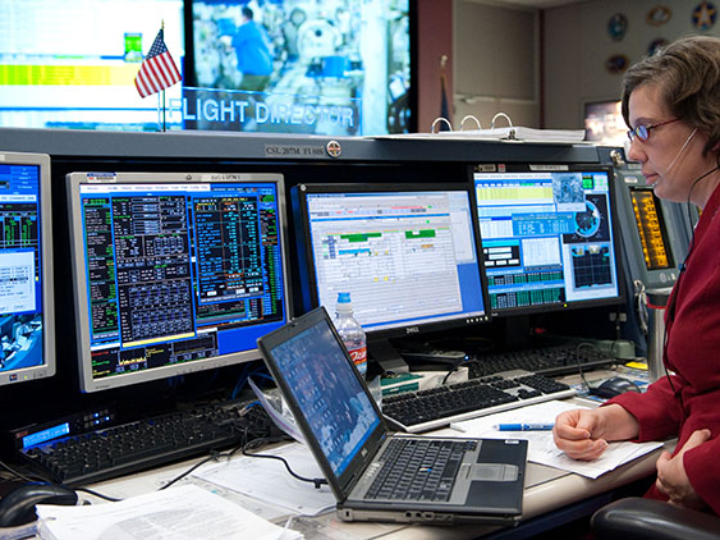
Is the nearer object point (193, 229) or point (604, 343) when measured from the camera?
point (193, 229)

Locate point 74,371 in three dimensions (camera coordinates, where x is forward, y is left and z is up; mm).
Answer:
(1504, 530, -189)

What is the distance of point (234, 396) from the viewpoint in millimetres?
1655

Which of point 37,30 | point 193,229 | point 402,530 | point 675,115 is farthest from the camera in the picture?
point 37,30

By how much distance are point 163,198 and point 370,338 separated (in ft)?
1.71

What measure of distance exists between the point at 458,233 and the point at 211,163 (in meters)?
0.59

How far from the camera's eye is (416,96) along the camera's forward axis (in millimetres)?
5891

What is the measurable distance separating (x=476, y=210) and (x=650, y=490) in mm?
807

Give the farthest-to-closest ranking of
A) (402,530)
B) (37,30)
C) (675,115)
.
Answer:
1. (37,30)
2. (675,115)
3. (402,530)

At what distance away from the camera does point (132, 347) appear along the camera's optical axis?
4.67ft

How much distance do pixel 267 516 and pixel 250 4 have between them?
4601 millimetres

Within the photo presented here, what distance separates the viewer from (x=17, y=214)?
4.30ft

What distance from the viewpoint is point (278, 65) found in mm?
5300

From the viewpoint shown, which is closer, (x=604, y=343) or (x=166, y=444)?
(x=166, y=444)

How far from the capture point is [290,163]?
5.94ft

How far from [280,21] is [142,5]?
3.04ft

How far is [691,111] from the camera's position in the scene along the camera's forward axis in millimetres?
1255

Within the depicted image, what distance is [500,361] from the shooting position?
6.18ft

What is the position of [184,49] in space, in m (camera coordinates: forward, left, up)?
(4.96, 1.08, 1.36)

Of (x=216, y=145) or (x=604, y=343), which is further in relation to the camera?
(x=604, y=343)

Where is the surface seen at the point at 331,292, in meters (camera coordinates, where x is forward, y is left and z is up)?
(1.67, 0.06, -0.05)

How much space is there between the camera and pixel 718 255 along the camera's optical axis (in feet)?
3.76

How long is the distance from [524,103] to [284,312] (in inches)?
285
